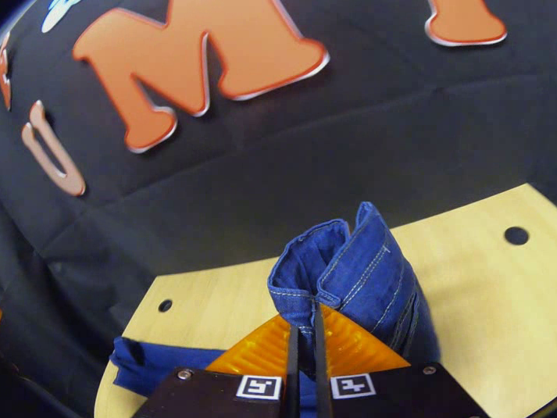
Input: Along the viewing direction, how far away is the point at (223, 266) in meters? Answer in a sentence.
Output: The camera is separated from the point at (223, 266) by 0.639m.
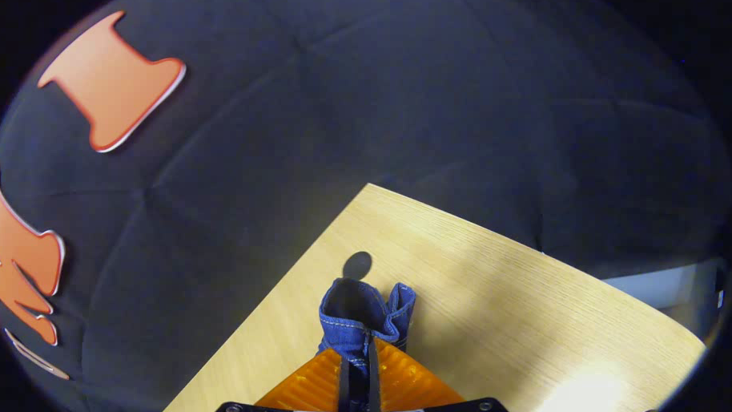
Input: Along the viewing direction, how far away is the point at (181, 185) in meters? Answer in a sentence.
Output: The camera is separated from the point at (181, 185) by 0.273m.
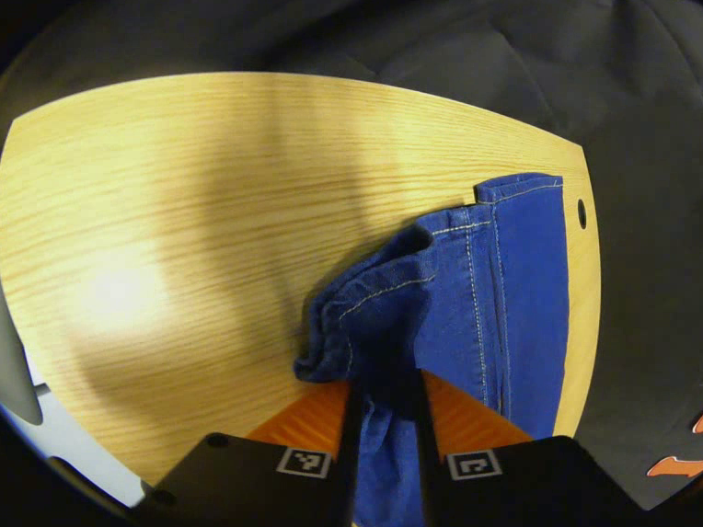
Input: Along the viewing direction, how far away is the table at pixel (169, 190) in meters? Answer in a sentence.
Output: The camera is separated from the table at pixel (169, 190) by 0.104m.
